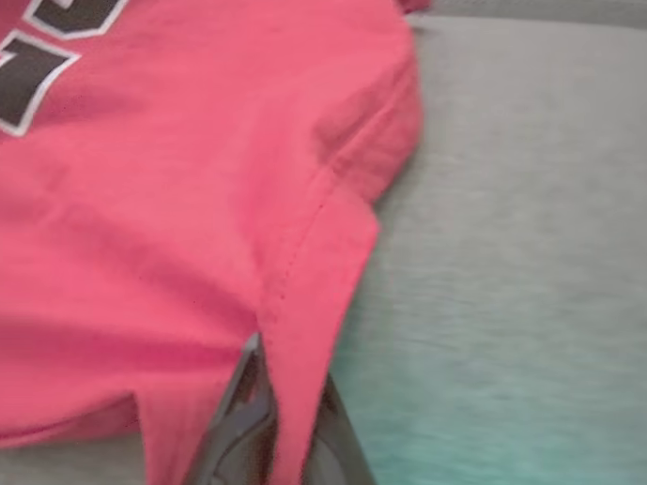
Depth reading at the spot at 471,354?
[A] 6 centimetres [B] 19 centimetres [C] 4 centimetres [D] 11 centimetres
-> [D]
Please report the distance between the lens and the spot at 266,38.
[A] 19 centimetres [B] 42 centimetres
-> [A]
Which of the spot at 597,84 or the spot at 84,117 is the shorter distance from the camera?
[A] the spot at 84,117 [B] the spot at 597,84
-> [A]
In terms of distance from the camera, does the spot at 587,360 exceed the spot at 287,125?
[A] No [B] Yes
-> [A]
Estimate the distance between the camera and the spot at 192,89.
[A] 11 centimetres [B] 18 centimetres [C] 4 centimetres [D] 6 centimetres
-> [B]
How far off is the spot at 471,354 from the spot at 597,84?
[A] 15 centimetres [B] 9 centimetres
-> [A]
